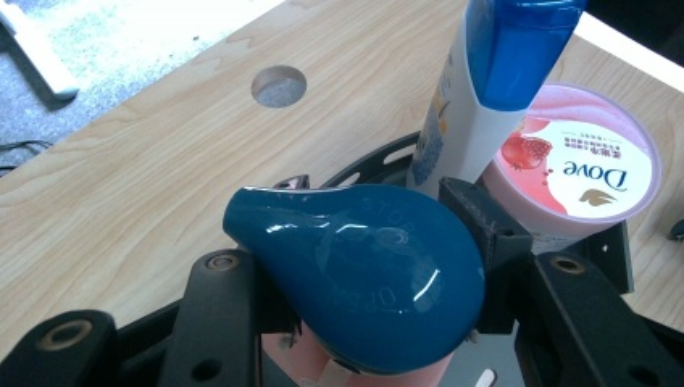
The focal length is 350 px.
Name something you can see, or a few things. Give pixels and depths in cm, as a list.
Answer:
- teal-capped pink bottle [363,266]: 7.2 cm
- white tube [475,97]: 13.8 cm

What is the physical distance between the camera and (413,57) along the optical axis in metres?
0.328

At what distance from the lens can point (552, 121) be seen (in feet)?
0.679

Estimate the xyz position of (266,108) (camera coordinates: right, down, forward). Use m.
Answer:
(-0.065, -0.074, 0.304)

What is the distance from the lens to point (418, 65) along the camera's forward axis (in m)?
0.324

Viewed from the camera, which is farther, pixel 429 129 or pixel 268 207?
pixel 429 129

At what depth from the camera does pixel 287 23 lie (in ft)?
1.146

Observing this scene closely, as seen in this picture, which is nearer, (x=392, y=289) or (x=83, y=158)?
(x=392, y=289)

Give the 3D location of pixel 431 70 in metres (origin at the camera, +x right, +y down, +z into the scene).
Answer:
(0.082, -0.114, 0.322)

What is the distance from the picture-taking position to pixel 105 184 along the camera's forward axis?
0.272m

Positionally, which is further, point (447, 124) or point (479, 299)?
point (447, 124)

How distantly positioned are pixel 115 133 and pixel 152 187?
0.224 feet

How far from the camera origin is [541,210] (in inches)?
7.35

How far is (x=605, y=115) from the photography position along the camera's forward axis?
0.684 feet

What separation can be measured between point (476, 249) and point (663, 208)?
281mm

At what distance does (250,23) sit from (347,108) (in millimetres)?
145

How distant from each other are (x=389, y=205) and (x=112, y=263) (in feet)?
0.800

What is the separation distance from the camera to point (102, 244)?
251 millimetres
